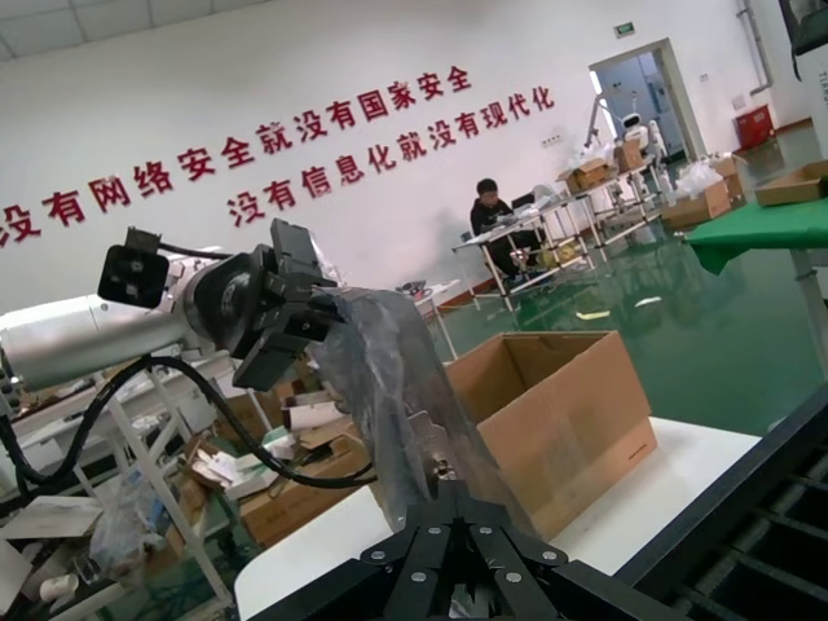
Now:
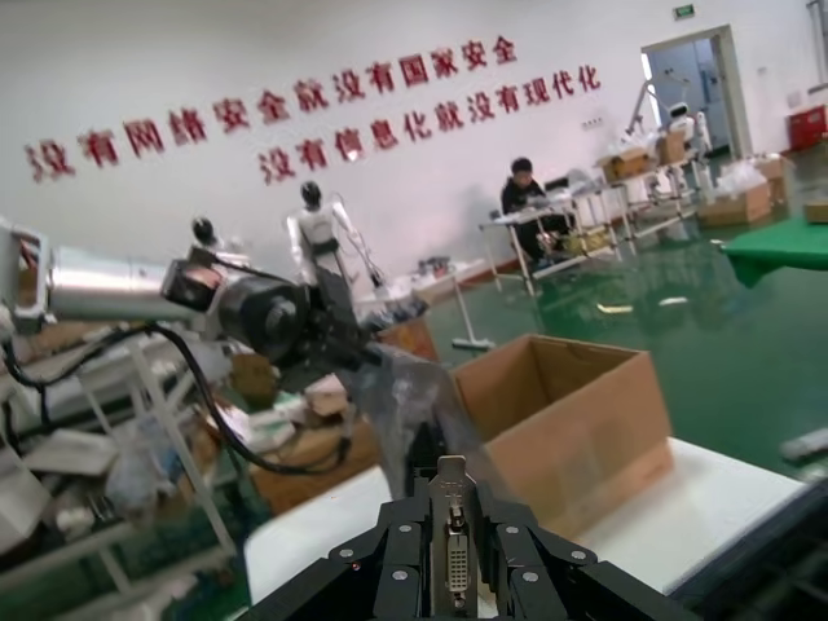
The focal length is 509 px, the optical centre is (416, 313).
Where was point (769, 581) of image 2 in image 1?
[749, 521]
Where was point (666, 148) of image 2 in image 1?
[624, 156]
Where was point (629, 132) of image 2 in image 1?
[587, 145]
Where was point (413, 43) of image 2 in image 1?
[370, 81]
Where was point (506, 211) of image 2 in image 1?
[477, 232]
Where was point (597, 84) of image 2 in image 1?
[551, 103]
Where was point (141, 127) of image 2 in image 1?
[107, 184]
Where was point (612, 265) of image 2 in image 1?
[586, 274]
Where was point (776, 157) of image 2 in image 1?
[729, 155]
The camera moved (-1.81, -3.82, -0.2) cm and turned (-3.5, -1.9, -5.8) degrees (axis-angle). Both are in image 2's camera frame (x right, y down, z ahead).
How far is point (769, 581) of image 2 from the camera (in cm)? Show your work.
In image 1: (749, 521)
Lens distortion: small
Corrected for the turn = (749, 521) rotated by (3.5, 1.9, 5.8) degrees = (744, 523)
Shift in y = 523 - 581 = -58 px
Pixels from centre = 523 - 313 = 210 px
Depth = (focal length * move down - pixels from centre * move ahead) / shift = (509 * (-3.82) - 210 * (-0.2)) / (-58) = (-1944.38 - (-42)) / (-58) = -1902.38 / (-58) = 32.8 cm
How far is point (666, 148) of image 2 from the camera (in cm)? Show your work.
In image 1: (624, 156)
Lens distortion: small
Corrected for the turn = (624, 156) rotated by (3.5, 1.9, 5.8) degrees = (665, 142)
Shift in y = 142 - 148 = -6 px, too small to triangulate
Depth by eye ≈ 447.8 cm
